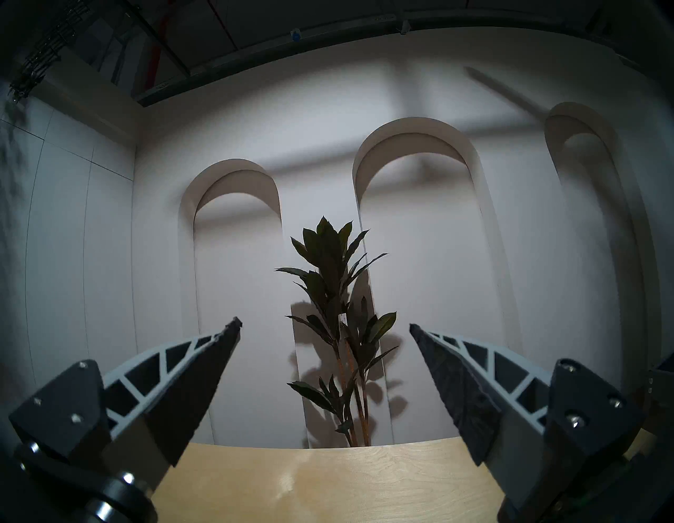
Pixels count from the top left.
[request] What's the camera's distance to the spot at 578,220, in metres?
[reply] 1.47 m
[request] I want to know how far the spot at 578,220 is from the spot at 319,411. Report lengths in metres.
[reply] 2.12 m
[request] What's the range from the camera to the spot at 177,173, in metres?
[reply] 1.81 m
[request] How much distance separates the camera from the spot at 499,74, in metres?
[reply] 1.51 m
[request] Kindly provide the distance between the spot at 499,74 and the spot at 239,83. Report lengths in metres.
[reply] 1.93 m
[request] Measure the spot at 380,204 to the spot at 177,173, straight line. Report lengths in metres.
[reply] 1.51 m
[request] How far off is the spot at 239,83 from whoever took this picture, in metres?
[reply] 1.84 m
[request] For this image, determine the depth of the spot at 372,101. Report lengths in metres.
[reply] 1.64 m
